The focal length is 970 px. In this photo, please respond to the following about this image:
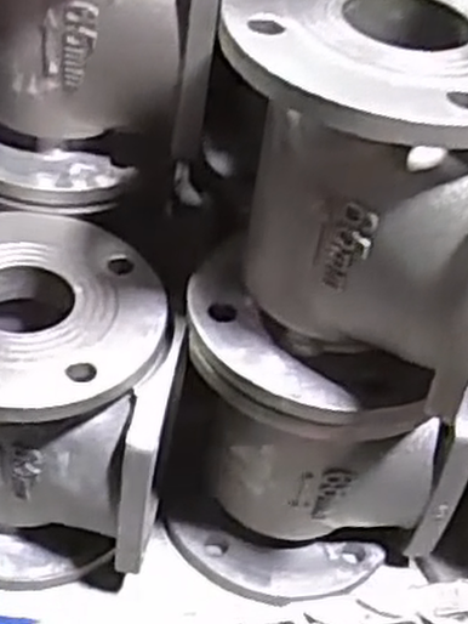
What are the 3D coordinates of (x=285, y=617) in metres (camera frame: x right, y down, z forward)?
(0.025, 0.146, 0.457)

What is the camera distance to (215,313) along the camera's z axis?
59.5 centimetres

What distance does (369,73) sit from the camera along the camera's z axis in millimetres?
446

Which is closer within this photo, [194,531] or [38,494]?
[38,494]

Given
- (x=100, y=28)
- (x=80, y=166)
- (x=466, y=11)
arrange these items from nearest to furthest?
1. (x=466, y=11)
2. (x=100, y=28)
3. (x=80, y=166)

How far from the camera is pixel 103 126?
0.671 meters

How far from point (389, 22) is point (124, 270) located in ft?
0.763

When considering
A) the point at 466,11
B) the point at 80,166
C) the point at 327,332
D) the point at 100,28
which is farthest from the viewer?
the point at 80,166

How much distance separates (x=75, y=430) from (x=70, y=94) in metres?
0.224

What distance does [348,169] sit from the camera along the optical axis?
1.560ft

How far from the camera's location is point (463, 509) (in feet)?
2.214

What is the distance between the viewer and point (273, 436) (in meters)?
0.625

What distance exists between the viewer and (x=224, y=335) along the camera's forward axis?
584mm

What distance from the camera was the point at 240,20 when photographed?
472 mm

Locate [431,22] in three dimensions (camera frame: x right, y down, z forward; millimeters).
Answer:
(95, -139, 497)

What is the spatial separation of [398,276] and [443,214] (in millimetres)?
40

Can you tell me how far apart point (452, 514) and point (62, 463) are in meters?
0.265

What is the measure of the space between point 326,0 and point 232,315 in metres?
0.186

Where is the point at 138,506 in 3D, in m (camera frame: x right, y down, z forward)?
(-0.059, 0.121, 0.595)

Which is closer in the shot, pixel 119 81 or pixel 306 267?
pixel 306 267

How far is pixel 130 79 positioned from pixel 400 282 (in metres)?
0.246

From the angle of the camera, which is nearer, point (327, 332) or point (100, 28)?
point (327, 332)

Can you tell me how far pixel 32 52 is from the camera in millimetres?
627
